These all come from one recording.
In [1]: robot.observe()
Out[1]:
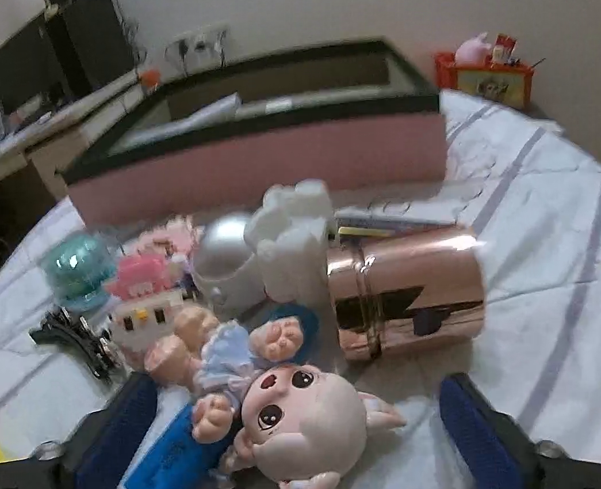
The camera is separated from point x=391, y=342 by 4.4 inches.
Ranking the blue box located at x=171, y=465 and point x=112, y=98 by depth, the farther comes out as point x=112, y=98.
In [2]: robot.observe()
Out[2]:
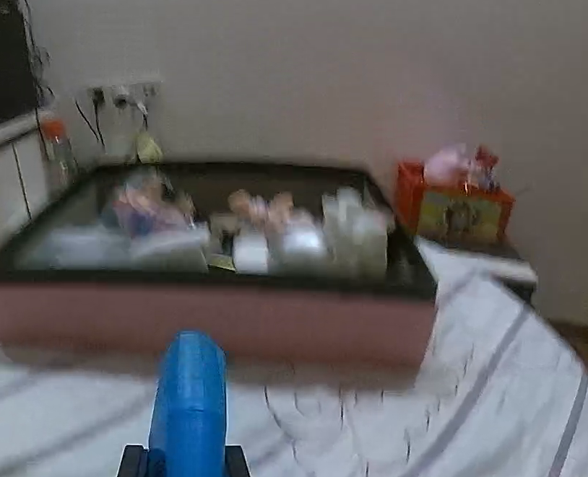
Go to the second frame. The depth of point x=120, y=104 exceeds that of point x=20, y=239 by 40.4 inches.
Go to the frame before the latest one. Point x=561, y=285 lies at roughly 5.2 inches from the camera.
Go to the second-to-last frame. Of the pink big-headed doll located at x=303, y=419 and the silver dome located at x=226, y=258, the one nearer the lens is the pink big-headed doll.
